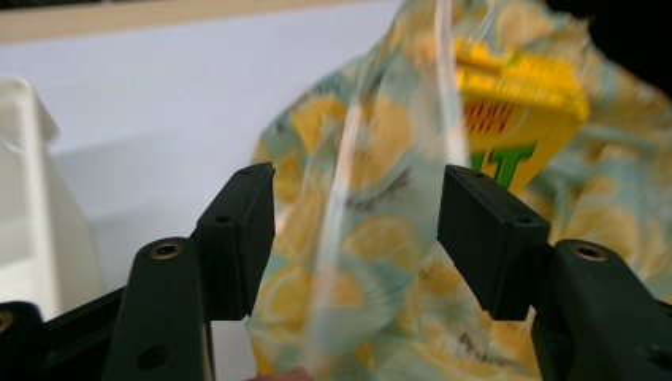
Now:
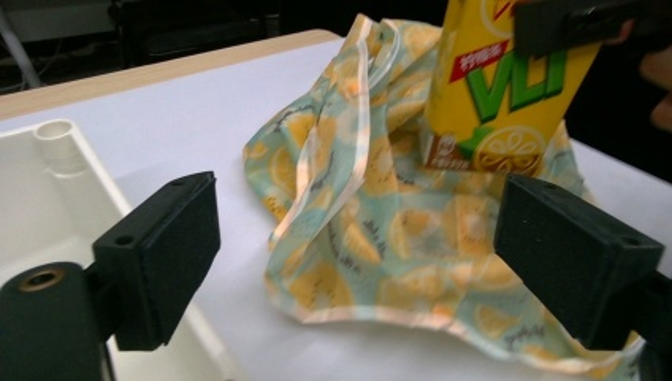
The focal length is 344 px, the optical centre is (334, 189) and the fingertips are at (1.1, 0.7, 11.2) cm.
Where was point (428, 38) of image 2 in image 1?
[528, 29]
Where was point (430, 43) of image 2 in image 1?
[528, 36]
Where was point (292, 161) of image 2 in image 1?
[297, 172]
